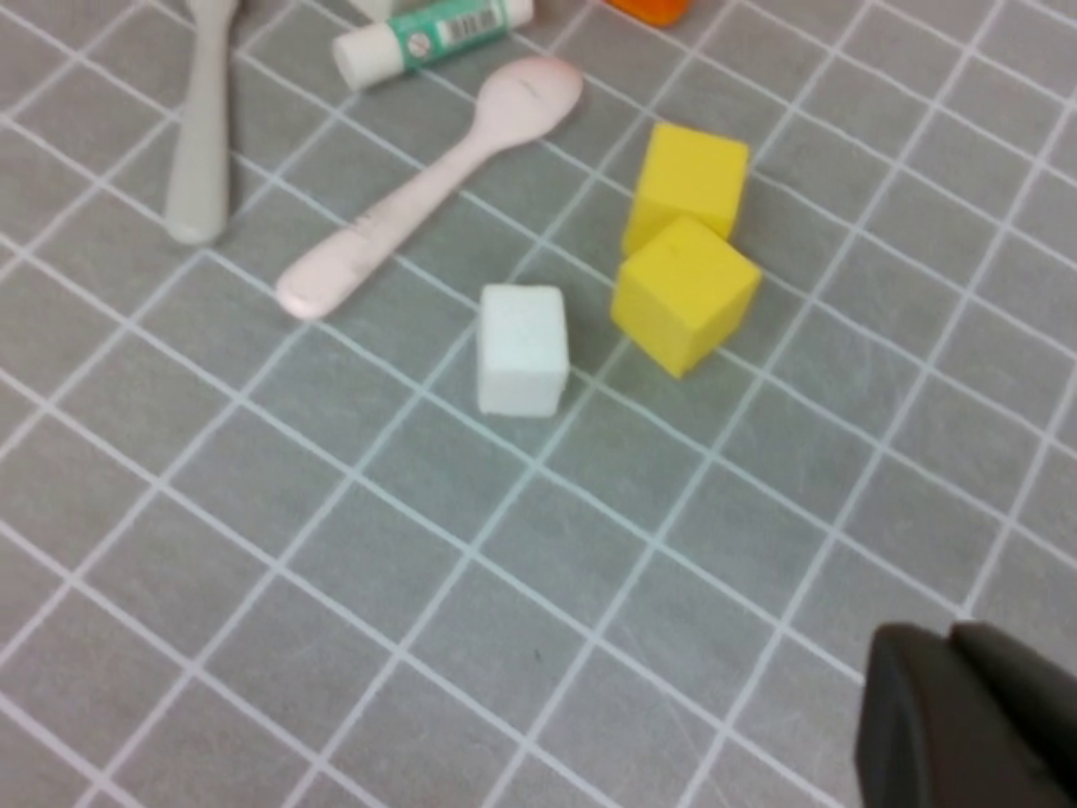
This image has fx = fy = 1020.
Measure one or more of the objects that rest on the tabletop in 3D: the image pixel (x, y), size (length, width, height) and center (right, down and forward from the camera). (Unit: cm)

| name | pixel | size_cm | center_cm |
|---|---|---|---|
| white block | [522, 332] | [3.4, 2.8, 3.8] | [-0.7, -1.6, 35.5] |
| yellow block | [679, 297] | [4.0, 3.7, 3.9] | [5.1, -3.6, 37.0] |

